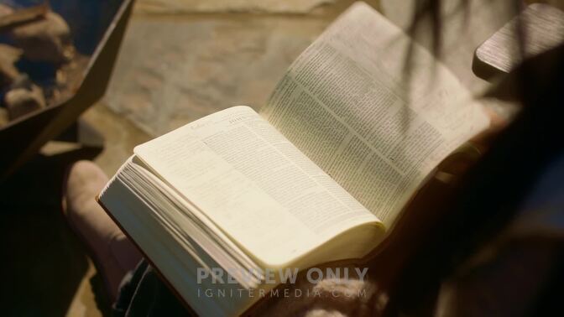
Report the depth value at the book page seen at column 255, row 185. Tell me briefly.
It's roughly 85.2 cm from the lens.
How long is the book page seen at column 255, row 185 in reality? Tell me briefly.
24.0 cm.
